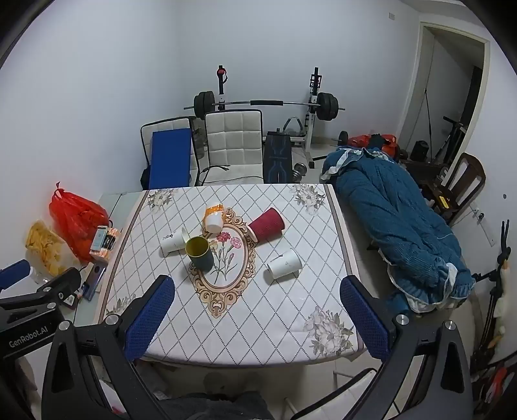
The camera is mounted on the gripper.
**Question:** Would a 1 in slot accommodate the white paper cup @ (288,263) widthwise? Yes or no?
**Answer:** No

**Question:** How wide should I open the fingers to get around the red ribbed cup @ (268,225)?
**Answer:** 3.0 in

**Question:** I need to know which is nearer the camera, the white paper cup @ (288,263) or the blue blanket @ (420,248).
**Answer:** The white paper cup

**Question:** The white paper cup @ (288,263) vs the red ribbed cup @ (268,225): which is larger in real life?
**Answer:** The red ribbed cup

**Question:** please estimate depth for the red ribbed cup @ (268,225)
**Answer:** 24.9 in

